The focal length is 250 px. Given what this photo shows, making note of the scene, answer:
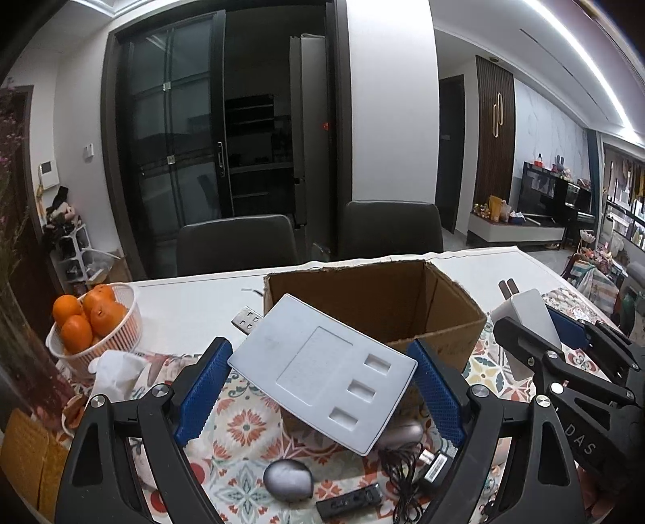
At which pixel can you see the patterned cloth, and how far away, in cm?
(242, 427), 26.8 cm

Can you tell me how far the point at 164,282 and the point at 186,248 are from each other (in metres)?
0.13

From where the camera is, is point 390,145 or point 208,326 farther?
point 390,145

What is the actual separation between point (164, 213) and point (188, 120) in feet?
2.03

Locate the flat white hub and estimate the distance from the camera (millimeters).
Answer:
[323,375], 96 millimeters

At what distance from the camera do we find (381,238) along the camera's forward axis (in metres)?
0.83

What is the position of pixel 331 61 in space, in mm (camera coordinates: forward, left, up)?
(1079, -71, 1271)

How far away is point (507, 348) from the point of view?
10.9 cm

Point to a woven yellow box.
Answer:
(24,456)

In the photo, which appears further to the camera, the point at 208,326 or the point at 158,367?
the point at 208,326

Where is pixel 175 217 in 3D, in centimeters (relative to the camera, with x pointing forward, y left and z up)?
(139.8, 94.1, 36.8)

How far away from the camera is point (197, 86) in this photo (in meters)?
1.01

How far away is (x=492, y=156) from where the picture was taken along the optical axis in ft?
6.79

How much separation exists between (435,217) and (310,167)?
95.7 centimetres

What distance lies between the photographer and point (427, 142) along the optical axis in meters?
1.29

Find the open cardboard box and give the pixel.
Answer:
(444, 319)

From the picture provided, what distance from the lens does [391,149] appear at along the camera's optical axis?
4.228 ft

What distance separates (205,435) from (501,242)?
292.3 cm

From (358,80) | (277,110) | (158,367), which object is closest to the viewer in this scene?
(158,367)

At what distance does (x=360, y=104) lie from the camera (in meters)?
1.13

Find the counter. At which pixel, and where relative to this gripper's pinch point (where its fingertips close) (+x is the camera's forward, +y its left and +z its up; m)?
(194,298), offset (0.398, 0.295, -0.023)

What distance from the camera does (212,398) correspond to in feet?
0.28
